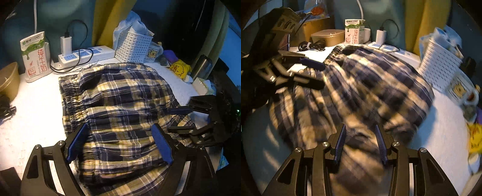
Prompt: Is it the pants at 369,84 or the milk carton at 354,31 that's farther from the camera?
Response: the milk carton

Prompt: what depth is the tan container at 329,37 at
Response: around 0.286 m

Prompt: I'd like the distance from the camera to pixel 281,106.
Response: around 0.120 m

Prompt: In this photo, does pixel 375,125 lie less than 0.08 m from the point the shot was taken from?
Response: no

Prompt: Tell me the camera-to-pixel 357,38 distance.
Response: around 0.282 m

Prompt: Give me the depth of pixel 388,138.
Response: around 0.084 m

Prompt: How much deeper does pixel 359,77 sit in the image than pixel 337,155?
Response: around 0.065 m

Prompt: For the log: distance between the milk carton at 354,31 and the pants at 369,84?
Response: around 0.270 m

